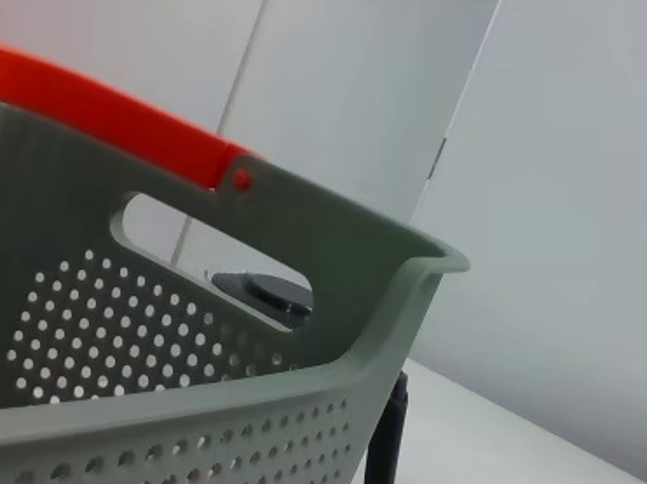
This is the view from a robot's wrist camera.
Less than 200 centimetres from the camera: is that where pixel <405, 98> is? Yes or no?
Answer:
Yes
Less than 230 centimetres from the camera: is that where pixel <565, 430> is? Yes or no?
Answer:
Yes
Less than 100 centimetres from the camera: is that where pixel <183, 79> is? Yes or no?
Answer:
Yes
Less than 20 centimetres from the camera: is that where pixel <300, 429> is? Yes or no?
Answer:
No
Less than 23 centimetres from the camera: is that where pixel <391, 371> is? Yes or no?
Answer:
No
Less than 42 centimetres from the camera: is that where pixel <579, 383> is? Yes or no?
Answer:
No
